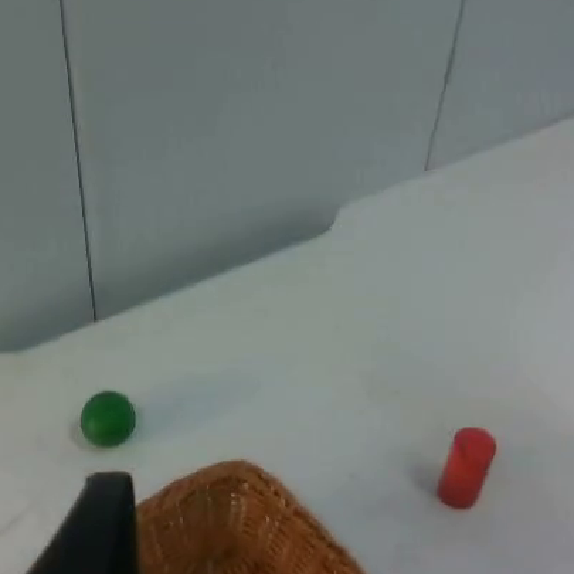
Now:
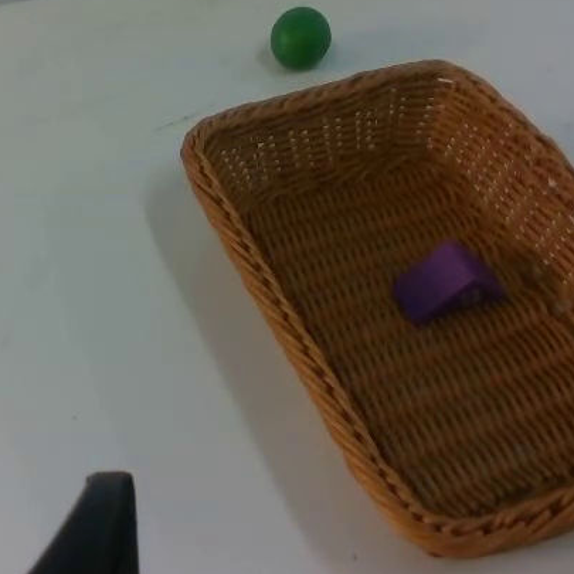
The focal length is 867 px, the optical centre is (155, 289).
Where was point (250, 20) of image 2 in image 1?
[59, 391]
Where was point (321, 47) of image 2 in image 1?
[127, 428]
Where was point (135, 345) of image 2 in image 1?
out of view
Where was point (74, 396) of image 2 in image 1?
out of view
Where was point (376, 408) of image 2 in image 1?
out of view
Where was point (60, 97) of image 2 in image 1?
out of view
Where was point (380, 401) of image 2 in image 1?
out of view
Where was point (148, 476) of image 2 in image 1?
out of view
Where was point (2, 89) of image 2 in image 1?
out of view
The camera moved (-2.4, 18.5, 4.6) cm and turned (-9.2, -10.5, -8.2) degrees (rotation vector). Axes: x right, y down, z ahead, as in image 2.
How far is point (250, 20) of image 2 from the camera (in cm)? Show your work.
Match in image 1: (59, 391)
Lens distortion: small
Without the rotation = (59, 391) rotated by (9.2, 10.5, 8.2) degrees = (215, 248)
Shift in y = 248 − 20 = 228 px
Pixels from centre = 248 − 289 = -41 px
Depth = (focal length × move down − pixels from centre × move ahead) / shift = (867 × 18.5 − (-41) × 4.6) / 228 = (16039.5 − (-188.6)) / 228 = 16228.1 / 228 = 71.2 cm
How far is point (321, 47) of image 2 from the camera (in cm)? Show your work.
Match in image 1: (127, 428)
Lens distortion: small
Without the rotation = (127, 428) rotated by (9.2, 10.5, 8.2) degrees = (276, 294)
Shift in y = 294 − 47 = 247 px
Pixels from centre = 294 − 289 = 5 px
Depth = (focal length × move down − pixels from centre × move ahead) / shift = (867 × 18.5 − 5 × 4.6) / 247 = (16039.5 − 23) / 247 = 16016.5 / 247 = 64.8 cm
